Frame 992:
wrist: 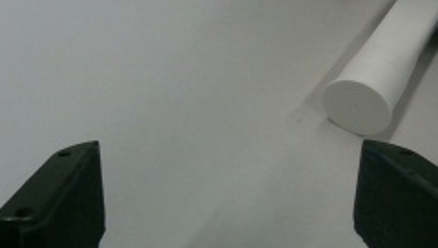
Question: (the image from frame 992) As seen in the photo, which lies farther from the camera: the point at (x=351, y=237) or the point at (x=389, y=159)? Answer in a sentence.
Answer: Of the point at (x=351, y=237) and the point at (x=389, y=159), the one farther from the camera is the point at (x=351, y=237).

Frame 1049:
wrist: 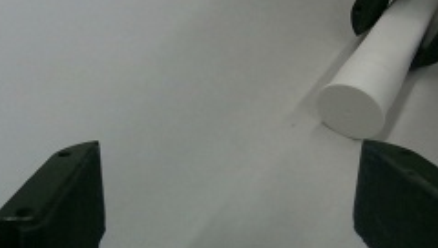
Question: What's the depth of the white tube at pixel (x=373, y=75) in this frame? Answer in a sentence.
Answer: Relative to the camera, the white tube at pixel (x=373, y=75) sits at a depth of 6.1 inches.

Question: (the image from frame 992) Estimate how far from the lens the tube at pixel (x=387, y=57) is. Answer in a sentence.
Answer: Relative to the camera, the tube at pixel (x=387, y=57) sits at a depth of 6.4 inches.

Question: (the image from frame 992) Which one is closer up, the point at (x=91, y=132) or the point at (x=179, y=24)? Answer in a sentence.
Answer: Measured from the camera, the closer of the point at (x=91, y=132) and the point at (x=179, y=24) is the point at (x=91, y=132).

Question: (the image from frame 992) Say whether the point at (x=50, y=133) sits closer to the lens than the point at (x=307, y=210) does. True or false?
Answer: false

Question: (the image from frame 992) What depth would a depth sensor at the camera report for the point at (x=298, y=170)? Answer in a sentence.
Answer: The distance from the camera to the point at (x=298, y=170) is 6.2 inches.

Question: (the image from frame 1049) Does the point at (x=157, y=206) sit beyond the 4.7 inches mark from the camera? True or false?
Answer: true

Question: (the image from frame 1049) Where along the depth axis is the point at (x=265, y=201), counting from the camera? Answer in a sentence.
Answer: The point at (x=265, y=201) is at a depth of 6.0 inches.

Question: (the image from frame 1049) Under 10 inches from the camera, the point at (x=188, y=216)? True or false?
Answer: true

